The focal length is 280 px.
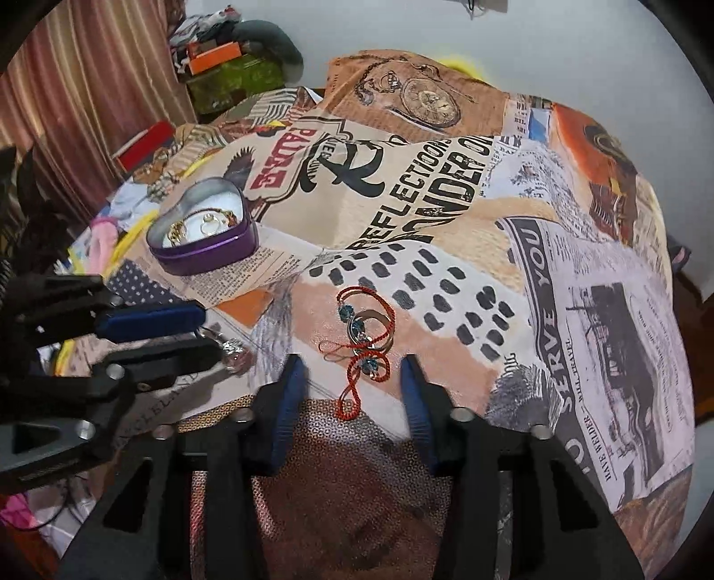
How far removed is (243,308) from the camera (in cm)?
14.8

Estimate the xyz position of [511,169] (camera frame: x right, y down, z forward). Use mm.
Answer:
(181, -140, 244)

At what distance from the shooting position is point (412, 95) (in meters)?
0.423

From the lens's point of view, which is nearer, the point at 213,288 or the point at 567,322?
the point at 567,322

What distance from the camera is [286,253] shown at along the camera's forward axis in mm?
219

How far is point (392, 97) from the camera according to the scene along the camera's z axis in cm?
42.0

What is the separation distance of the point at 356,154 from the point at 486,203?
0.459ft

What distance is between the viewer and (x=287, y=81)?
1.364m

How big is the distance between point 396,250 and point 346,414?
0.093 m

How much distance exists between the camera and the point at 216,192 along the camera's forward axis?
245 millimetres

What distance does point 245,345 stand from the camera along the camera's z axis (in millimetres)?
134

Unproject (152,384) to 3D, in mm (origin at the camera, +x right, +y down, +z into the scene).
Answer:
(-78, 35, 85)

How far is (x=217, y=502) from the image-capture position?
0.043 m

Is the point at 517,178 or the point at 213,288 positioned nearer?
the point at 213,288

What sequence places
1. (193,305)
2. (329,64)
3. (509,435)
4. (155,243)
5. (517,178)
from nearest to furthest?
(509,435), (193,305), (155,243), (517,178), (329,64)

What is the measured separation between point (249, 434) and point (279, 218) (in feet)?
0.692

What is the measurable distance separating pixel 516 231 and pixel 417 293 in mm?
88
